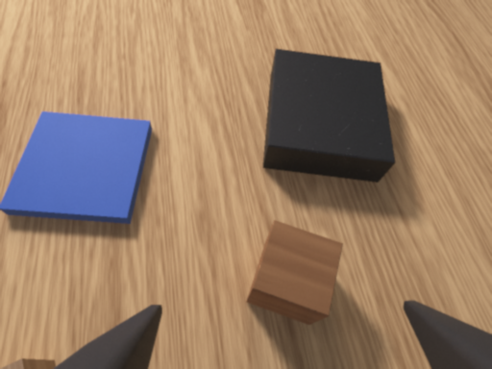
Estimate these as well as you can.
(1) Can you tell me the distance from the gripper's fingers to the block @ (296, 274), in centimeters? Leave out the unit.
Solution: 3.8
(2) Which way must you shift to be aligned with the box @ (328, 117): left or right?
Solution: right
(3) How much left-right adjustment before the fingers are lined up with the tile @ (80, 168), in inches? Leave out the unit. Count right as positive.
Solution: -4.4
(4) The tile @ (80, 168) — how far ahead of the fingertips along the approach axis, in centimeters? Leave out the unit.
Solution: 9.5
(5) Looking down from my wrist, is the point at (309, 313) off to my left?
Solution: no
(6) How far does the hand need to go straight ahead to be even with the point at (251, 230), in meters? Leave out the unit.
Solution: 0.083
